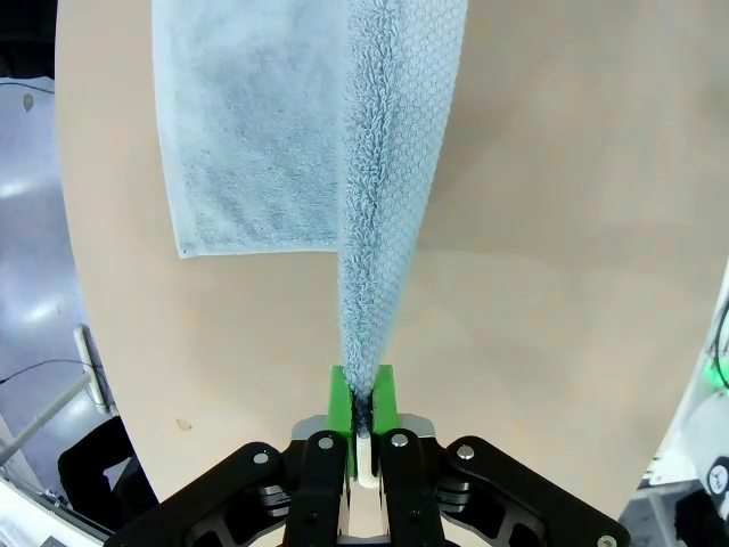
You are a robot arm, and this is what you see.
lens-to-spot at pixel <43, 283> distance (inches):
62.0
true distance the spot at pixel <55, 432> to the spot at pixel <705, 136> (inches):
123.9
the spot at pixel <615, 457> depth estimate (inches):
12.8
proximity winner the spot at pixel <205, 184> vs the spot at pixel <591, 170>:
spot at pixel <591, 170>
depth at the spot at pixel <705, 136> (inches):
8.3
